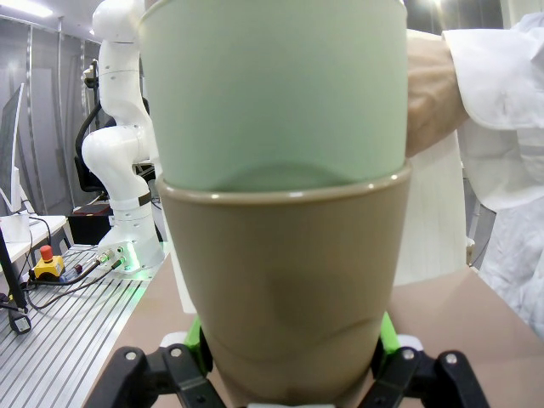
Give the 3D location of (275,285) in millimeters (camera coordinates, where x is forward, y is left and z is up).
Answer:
(70, -1, -17)

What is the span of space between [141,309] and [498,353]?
526 millimetres

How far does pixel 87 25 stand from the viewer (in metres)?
3.383

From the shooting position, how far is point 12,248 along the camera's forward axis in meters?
0.677

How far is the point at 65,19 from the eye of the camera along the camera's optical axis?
2.939m

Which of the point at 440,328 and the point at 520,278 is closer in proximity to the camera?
the point at 440,328

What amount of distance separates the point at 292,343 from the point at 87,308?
0.745 metres

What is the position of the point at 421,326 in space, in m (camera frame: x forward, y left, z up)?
(0.373, -0.210, -0.157)

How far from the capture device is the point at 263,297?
7.2 cm

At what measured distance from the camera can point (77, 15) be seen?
9.877 ft

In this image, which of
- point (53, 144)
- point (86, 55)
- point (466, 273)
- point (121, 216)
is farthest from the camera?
point (86, 55)

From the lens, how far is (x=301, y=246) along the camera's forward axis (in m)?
0.066

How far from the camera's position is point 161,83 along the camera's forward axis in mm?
64

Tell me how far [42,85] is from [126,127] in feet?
12.186

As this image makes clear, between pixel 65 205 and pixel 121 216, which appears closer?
pixel 121 216

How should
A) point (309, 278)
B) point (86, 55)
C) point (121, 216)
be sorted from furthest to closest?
1. point (86, 55)
2. point (121, 216)
3. point (309, 278)

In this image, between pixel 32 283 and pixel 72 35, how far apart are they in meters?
4.538

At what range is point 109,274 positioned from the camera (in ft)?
2.534

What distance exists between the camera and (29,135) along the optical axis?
9.237 feet

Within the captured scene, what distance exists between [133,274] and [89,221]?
5.576ft

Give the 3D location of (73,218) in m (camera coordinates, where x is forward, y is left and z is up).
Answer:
(2.116, 1.612, -0.033)

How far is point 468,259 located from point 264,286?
252.3 cm

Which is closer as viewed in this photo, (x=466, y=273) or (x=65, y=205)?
(x=466, y=273)
